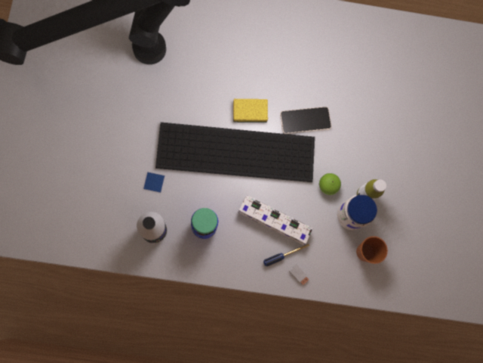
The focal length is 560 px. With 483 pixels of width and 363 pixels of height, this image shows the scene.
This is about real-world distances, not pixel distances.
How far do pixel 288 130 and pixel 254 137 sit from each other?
10.0 cm

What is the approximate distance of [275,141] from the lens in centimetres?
154.8

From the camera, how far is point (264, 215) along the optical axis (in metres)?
1.480

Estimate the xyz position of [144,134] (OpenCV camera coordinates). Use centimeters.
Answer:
(-26.9, -13.1, 154.1)

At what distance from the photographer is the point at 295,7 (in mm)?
1654

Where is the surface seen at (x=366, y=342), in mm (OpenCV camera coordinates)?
(478, 617, 2128)

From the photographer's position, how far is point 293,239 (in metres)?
1.494

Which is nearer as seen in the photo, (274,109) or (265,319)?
(274,109)

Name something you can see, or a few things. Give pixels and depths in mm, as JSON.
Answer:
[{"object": "screwdriver", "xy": [280, 256], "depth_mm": 1481}, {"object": "cup", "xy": [372, 250], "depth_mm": 1518}]

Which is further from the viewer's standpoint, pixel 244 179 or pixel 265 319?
pixel 265 319

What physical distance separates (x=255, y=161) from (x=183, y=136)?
0.693 ft

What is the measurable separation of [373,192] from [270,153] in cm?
30.1

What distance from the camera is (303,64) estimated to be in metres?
1.618

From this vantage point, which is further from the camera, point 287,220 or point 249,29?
point 249,29

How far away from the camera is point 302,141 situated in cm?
155.3

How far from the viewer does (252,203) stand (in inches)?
58.43

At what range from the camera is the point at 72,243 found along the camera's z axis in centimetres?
146.7

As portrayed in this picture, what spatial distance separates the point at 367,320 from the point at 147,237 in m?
1.134
